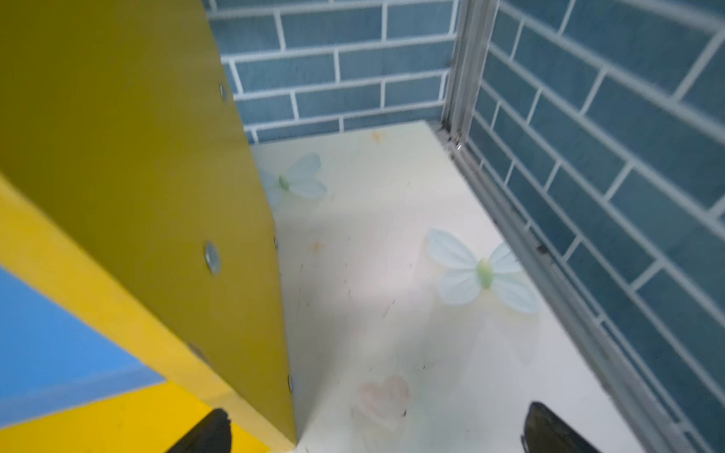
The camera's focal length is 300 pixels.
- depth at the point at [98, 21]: 0.077 metres
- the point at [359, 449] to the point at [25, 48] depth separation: 0.128 metres
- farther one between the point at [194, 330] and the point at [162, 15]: the point at [162, 15]
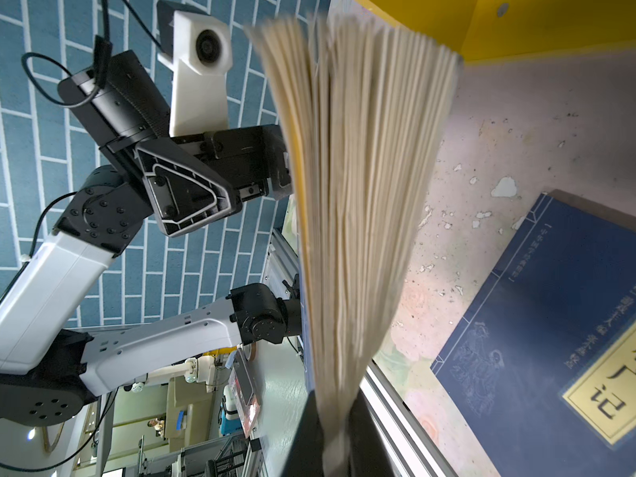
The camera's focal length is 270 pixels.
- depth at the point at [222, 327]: 0.391 metres
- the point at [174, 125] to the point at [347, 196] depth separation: 0.157 metres
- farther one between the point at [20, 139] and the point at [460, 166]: the point at [20, 139]
